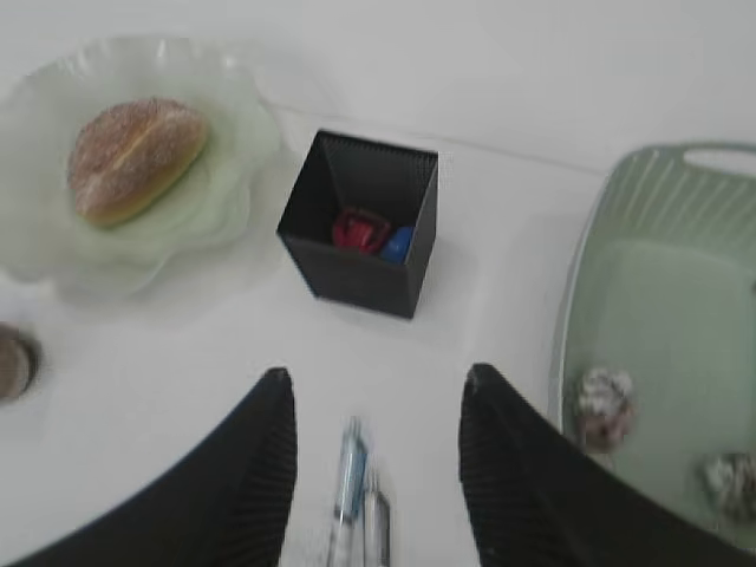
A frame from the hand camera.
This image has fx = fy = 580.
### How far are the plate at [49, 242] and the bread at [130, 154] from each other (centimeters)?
9.0 centimeters

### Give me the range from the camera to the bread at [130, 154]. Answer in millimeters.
398 millimeters

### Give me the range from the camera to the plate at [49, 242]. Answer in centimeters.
41.6 centimeters

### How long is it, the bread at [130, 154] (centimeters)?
10.5 centimeters

